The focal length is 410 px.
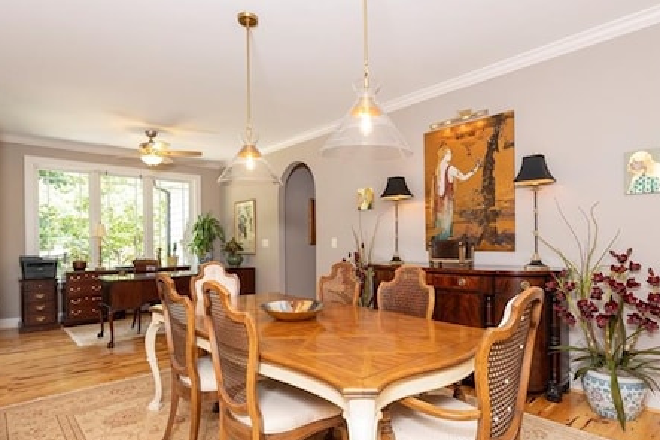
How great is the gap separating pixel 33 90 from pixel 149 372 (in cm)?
294

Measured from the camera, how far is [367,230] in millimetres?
4678

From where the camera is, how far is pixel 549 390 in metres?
2.84

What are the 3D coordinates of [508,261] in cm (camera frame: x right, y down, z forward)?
(151, 36, 339)

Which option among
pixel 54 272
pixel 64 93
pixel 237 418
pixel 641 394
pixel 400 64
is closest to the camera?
pixel 237 418

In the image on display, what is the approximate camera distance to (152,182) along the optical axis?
700 centimetres

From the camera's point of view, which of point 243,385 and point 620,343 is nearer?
point 243,385

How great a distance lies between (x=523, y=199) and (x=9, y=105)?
528 cm

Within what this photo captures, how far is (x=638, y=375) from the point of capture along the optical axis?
2564 mm

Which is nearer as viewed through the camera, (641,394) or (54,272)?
(641,394)

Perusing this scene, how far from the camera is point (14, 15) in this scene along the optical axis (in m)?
2.81

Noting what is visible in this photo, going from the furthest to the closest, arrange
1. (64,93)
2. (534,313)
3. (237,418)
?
(64,93)
(237,418)
(534,313)

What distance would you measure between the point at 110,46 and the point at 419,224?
3020 millimetres

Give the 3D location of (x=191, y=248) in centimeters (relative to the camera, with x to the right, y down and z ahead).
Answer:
(-240, 52, 718)

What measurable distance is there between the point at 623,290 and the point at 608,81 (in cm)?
148

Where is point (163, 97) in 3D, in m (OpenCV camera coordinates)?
(-1.70, -1.24, 4.32)

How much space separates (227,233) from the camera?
297 inches

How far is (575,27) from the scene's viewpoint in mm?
2915

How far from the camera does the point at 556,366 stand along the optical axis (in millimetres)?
2879

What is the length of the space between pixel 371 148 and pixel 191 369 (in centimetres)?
154

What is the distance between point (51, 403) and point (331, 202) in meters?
3.44

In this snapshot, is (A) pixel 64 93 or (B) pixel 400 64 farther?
(A) pixel 64 93

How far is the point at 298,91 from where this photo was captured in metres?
4.12
